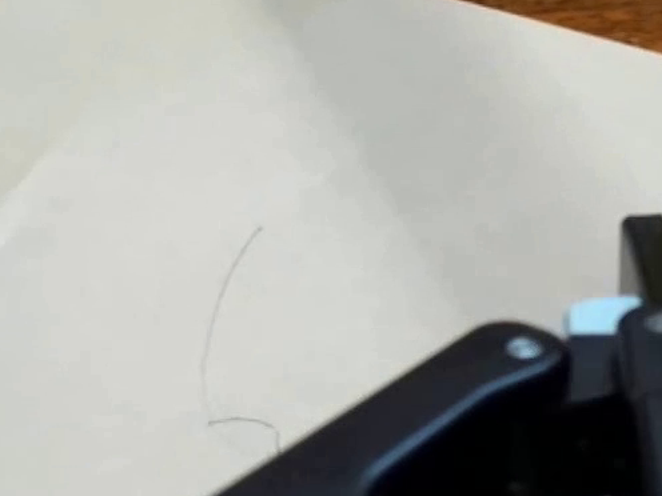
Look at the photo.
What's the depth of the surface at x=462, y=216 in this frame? 9.5 inches
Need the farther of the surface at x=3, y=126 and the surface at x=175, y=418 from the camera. The surface at x=3, y=126
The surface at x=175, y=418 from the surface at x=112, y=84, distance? 3.7 inches
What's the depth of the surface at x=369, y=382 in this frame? 9.3 inches
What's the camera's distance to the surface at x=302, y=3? 10.7 inches
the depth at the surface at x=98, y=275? 10.5 inches
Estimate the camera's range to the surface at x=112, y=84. 11.1 inches
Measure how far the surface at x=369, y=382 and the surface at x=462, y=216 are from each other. 1.8 inches
